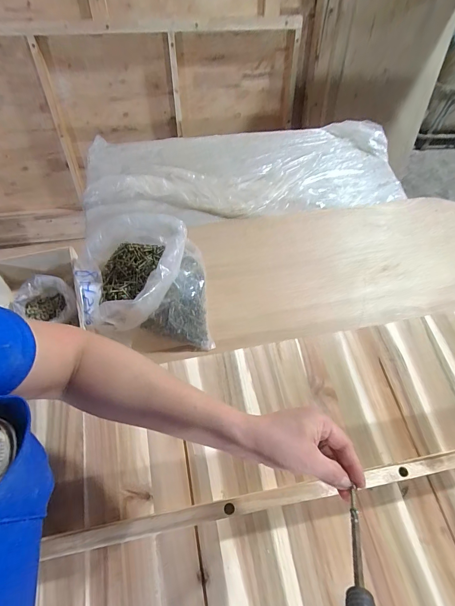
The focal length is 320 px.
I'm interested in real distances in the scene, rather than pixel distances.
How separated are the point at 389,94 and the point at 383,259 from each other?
3.151 ft

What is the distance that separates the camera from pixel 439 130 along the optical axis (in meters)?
1.951

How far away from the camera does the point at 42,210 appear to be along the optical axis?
1.292 meters

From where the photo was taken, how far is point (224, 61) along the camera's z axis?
47.40 inches

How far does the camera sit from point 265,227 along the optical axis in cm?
71.6

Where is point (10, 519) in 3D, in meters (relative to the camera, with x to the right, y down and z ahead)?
(-0.148, 0.147, 0.213)

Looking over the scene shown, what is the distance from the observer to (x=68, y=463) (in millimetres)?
441

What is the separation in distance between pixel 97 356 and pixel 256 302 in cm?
35.3

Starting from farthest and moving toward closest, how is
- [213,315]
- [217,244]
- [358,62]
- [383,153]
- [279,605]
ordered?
[358,62]
[383,153]
[217,244]
[213,315]
[279,605]

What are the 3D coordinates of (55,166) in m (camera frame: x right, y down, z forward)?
(-0.661, -0.524, 1.248)

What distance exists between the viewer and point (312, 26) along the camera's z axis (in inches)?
44.84

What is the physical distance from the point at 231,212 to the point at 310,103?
80.9 cm

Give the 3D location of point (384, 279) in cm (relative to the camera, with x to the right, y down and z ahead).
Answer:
(31.5, -4.6, 65.1)

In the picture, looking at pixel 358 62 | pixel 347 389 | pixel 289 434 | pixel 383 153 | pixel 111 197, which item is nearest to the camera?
pixel 289 434

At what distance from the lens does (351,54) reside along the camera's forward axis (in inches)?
46.18

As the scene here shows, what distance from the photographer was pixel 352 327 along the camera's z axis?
0.588m

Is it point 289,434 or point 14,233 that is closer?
point 289,434

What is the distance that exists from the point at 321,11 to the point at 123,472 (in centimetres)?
147.1

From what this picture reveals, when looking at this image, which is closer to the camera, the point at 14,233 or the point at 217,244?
the point at 217,244

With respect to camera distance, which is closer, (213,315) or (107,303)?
(107,303)

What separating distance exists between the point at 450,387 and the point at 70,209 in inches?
54.22

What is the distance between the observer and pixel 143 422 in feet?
1.093

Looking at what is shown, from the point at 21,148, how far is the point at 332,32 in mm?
1185
